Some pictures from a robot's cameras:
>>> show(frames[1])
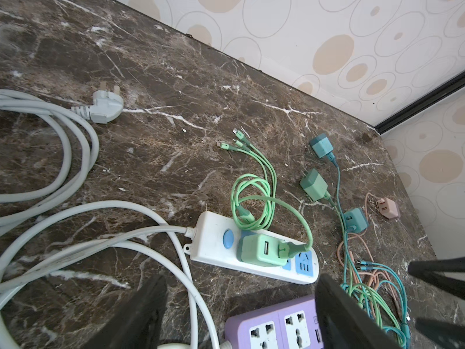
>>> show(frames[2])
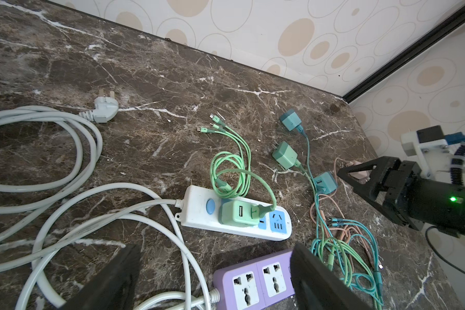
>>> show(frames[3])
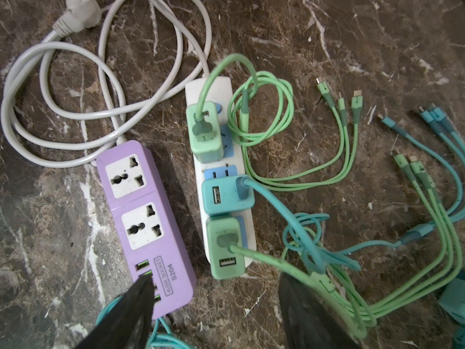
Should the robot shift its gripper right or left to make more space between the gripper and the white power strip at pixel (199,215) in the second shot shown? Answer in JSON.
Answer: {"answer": "right"}
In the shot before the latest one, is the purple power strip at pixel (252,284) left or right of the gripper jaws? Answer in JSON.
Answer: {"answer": "right"}
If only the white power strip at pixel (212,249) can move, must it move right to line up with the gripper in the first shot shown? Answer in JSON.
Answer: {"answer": true}
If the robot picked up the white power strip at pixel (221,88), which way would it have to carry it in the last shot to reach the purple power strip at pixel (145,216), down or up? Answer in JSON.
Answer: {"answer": "down"}
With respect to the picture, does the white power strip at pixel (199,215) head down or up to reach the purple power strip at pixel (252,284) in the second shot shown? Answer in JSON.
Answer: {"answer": "down"}
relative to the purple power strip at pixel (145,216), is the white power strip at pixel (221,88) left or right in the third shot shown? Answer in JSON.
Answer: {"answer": "right"}
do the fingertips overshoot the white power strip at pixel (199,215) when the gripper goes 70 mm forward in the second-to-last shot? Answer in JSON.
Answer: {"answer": false}
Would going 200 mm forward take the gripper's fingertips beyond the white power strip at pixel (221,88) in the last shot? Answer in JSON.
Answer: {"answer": true}
